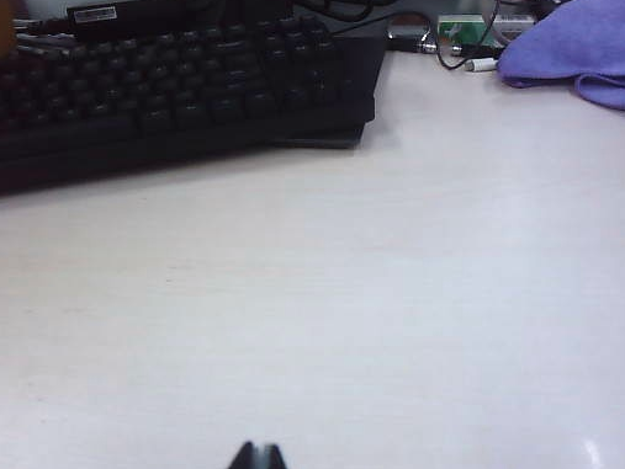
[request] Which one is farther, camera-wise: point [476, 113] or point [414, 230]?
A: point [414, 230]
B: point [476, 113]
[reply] B: point [476, 113]
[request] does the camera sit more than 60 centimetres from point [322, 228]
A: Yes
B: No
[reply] B: No
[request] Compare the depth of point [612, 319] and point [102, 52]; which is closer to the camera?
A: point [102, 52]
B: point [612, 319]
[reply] B: point [612, 319]
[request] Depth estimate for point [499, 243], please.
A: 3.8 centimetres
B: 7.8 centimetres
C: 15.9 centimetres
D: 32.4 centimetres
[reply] D: 32.4 centimetres
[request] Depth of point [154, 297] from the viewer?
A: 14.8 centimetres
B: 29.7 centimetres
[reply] B: 29.7 centimetres
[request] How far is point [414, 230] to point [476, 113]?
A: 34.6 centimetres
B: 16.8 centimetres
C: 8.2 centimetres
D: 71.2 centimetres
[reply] B: 16.8 centimetres
